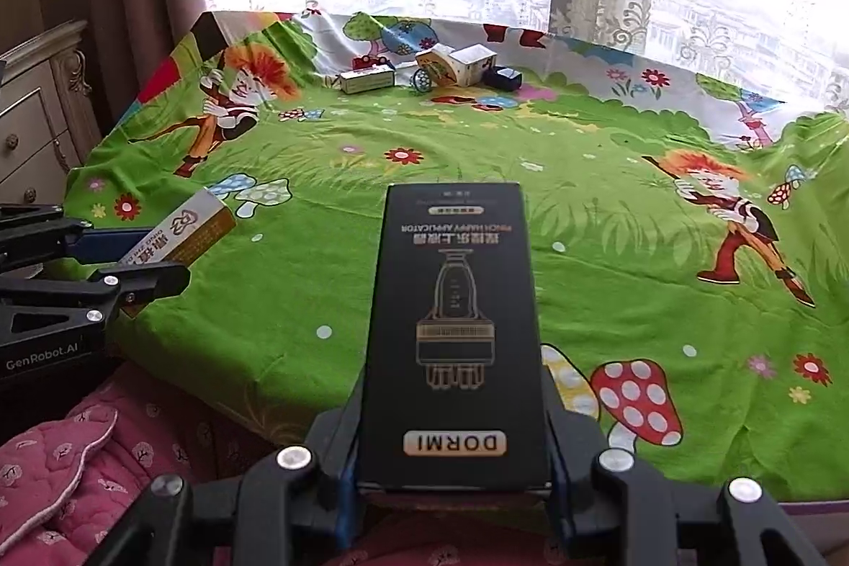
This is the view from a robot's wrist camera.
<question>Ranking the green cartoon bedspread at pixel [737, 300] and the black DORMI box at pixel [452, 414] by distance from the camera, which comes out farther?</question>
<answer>The more distant is the green cartoon bedspread.</answer>
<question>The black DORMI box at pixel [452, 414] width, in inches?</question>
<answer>Somewhere near 1.4 inches.</answer>
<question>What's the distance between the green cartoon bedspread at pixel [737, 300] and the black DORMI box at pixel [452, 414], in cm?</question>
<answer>Estimated: 29.2 centimeters.</answer>
